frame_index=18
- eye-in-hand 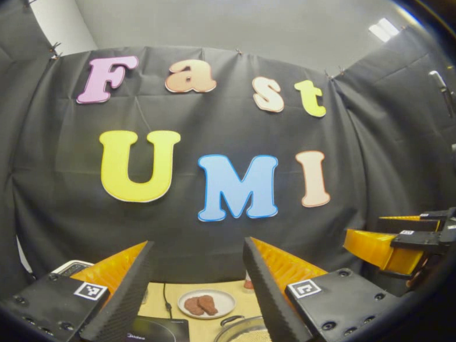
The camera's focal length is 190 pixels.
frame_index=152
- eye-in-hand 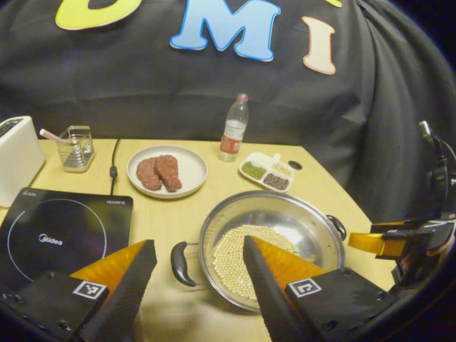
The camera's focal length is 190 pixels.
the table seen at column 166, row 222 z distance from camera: 35 cm
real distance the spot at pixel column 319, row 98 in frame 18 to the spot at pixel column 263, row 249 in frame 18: 121 cm
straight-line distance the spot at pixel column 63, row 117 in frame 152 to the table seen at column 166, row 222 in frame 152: 54 cm
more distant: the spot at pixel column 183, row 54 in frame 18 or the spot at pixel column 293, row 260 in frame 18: The spot at pixel column 183, row 54 in frame 18
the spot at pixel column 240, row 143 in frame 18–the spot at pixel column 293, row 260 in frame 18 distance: 71 cm
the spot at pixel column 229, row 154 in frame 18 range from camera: 77 cm
